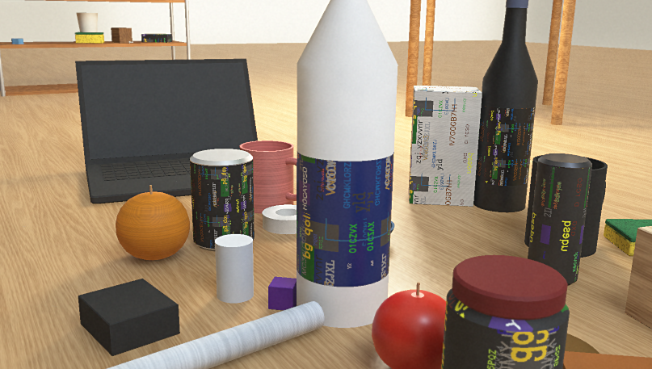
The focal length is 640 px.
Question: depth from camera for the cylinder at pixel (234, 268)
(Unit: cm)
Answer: approx. 61.5 centimetres

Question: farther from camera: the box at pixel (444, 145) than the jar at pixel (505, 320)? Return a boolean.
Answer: true

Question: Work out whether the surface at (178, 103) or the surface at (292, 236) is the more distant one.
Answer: the surface at (178, 103)

